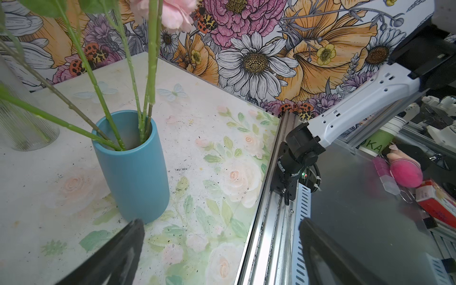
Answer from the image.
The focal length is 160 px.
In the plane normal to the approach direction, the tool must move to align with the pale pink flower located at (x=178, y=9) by five centimetres left and thirteen centimetres up.
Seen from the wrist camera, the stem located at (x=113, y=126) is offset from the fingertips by fourteen centimetres left.
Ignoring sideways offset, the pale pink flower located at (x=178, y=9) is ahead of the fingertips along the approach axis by fifteen centimetres.
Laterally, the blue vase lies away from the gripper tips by eleven centimetres left.
